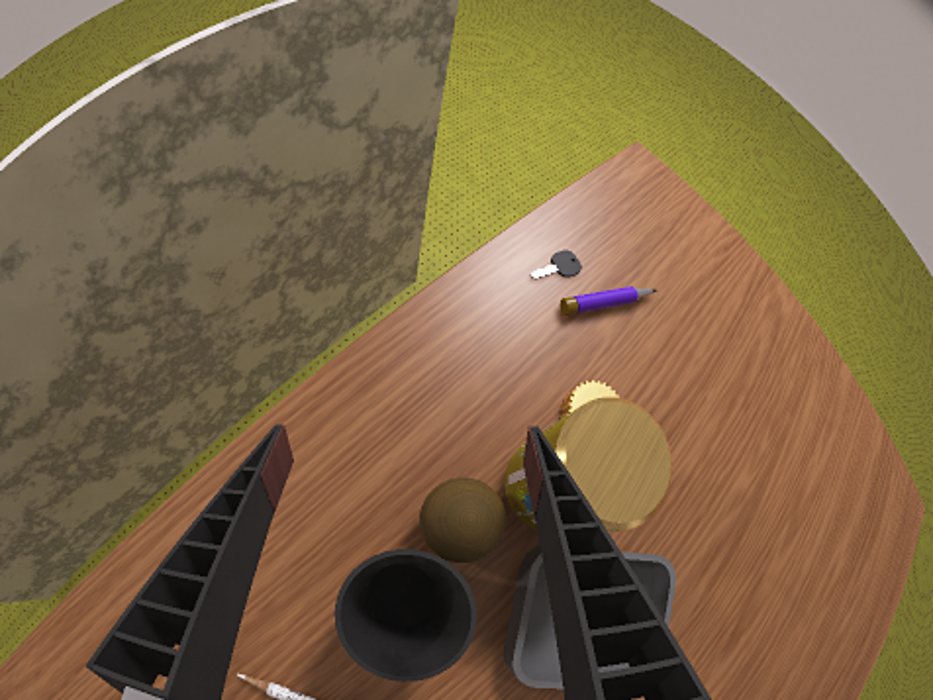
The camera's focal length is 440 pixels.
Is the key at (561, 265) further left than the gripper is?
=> No
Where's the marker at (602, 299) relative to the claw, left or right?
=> Right
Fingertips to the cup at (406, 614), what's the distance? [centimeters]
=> 18.4 centimeters
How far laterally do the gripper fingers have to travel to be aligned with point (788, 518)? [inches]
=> Right: 14.3 inches
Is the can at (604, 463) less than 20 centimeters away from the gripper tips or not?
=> Yes
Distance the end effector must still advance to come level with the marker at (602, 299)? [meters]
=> 0.229 meters
